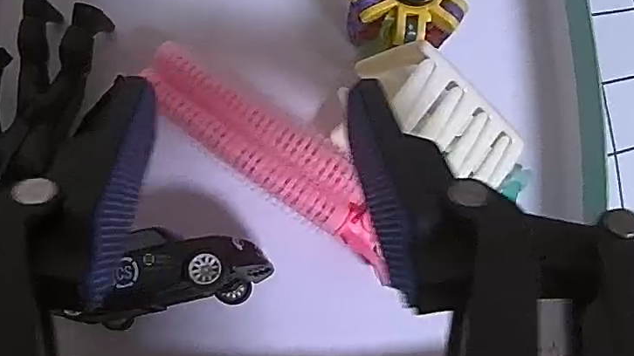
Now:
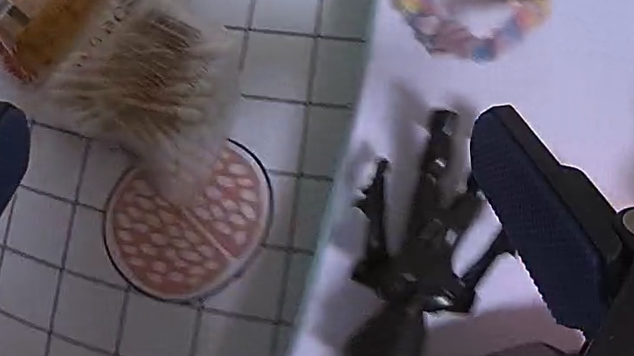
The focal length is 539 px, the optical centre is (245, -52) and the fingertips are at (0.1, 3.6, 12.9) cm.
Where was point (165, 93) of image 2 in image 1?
out of view
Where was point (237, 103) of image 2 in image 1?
out of view
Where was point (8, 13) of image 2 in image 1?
out of view
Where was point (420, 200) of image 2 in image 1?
[23, 80]
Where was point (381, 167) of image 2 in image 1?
out of view
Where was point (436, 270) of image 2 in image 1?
[28, 144]
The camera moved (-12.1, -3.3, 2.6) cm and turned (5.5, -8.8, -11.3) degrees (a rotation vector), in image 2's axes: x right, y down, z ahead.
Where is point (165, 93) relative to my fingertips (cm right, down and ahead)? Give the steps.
Same point in image 1: out of view, so can't triangulate
Estimated depth: about 18.0 cm
Right of the camera: about -2.8 cm
Down from the camera: about 5.0 cm
From the fingertips = (right, down, depth) - fingertips = (-2.8, 5.0, 18.0) - (0.1, 3.6, 12.9) = (-2.9, 1.4, 5.1) cm
Would closing now pinch that exact spot? no
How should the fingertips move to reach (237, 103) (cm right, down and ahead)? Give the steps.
Same point in image 1: out of view, so can't triangulate
Estimated depth: about 19.4 cm
Right of the camera = (x - centre x) * depth / focal length = (237 - 245) * 19.4 / 539 = -0.3 cm
Down from the camera = (y - centre y) * depth / focal length = (103 - (-52)) * 19.4 / 539 = 5.6 cm
From the fingertips = (right, down, depth) - fingertips = (-0.3, 5.6, 19.4) - (0.1, 3.6, 12.9) = (-0.4, 2.0, 6.5) cm
Would closing now pinch that exact spot? no
